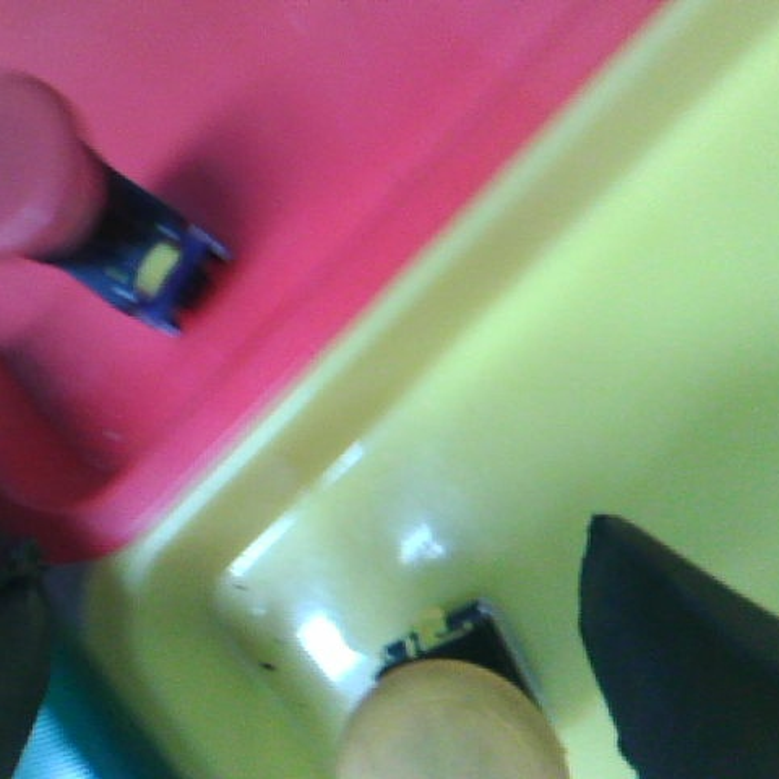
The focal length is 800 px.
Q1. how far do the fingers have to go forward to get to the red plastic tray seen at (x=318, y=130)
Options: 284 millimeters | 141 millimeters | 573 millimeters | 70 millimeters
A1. 141 millimeters

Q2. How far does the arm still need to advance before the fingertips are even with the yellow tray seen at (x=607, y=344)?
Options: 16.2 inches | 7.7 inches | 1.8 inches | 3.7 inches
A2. 3.7 inches

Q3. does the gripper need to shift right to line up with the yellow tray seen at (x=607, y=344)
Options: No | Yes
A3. Yes

